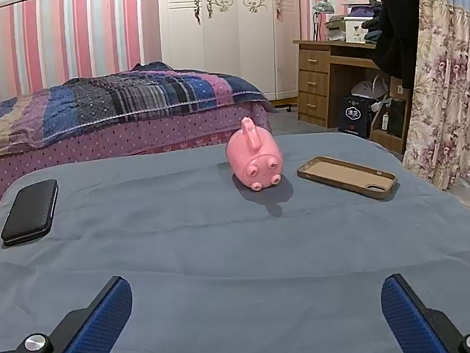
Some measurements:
(1) The pink pig toy at (253, 151) width?
A) 2.8 inches
B) 2.0 inches
C) 4.0 inches
D) 1.4 inches
Solution: A)
(2) please estimate depth for the black phone at (30, 216)
A) 13.8 inches
B) 6.6 inches
Solution: A)
